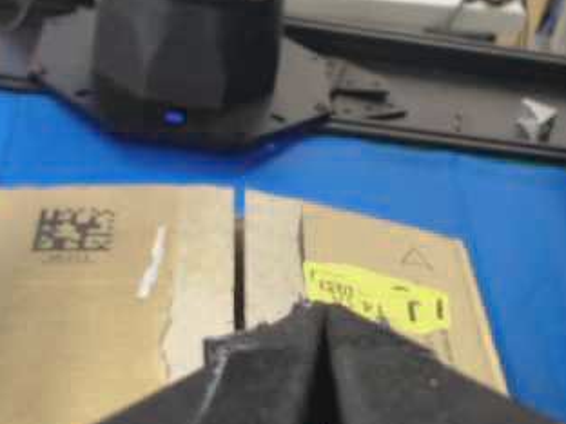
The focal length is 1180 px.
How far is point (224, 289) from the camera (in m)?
0.441
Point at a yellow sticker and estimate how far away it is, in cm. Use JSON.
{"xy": [414, 308], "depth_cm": 46.9}
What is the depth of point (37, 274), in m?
0.441
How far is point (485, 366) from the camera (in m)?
0.444
